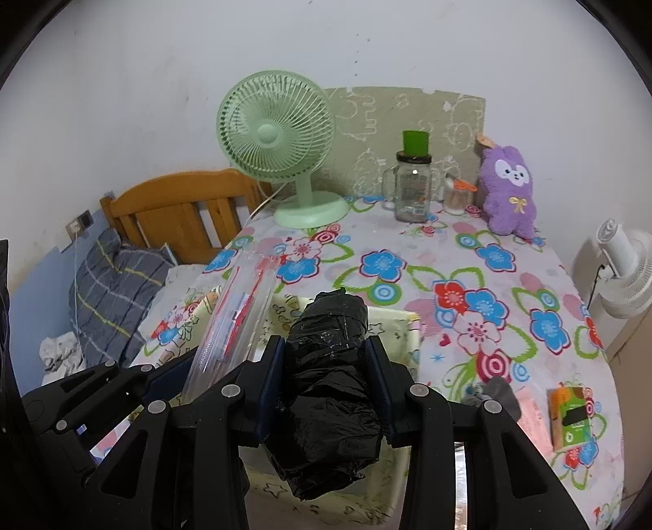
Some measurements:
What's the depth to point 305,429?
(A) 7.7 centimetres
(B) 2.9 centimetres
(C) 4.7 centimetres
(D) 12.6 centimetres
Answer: A
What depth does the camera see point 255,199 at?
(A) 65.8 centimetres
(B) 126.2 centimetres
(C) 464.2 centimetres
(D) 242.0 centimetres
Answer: A
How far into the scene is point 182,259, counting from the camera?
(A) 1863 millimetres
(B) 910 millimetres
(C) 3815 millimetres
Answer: B
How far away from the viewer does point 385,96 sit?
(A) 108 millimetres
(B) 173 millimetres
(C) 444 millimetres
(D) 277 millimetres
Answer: C
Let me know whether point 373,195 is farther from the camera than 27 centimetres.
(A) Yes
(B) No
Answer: A
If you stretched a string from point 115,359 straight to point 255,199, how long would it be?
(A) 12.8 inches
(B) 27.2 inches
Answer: B
